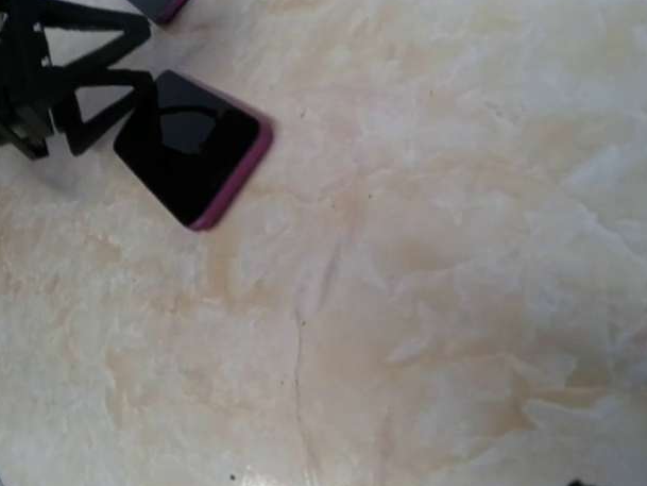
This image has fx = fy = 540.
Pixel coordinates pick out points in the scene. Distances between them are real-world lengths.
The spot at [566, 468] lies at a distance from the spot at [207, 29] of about 14 in.
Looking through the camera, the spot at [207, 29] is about 15 in away.
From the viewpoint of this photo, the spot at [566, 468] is 6 in away.
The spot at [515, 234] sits 8 in from the camera.
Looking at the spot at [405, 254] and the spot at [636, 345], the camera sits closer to the spot at [636, 345].
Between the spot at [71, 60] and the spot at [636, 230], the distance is 21 in.
